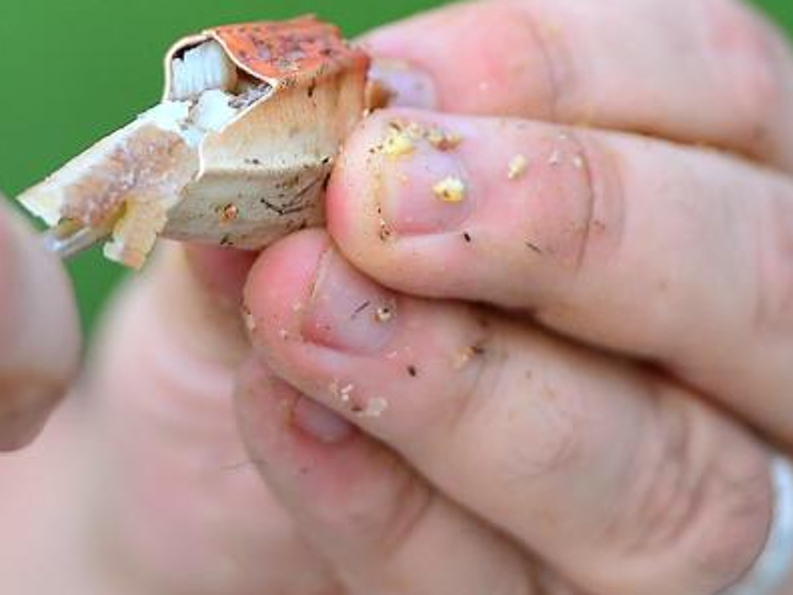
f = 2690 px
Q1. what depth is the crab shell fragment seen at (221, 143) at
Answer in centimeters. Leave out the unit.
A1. 28.2

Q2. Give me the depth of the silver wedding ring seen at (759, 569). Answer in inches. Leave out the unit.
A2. 12.8

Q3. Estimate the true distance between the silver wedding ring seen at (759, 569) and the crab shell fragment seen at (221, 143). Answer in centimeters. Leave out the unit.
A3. 9.5

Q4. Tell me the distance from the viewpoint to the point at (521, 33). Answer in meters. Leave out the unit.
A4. 0.310

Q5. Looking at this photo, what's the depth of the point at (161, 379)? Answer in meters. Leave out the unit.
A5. 0.344

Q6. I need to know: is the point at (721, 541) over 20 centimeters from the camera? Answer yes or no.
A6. Yes

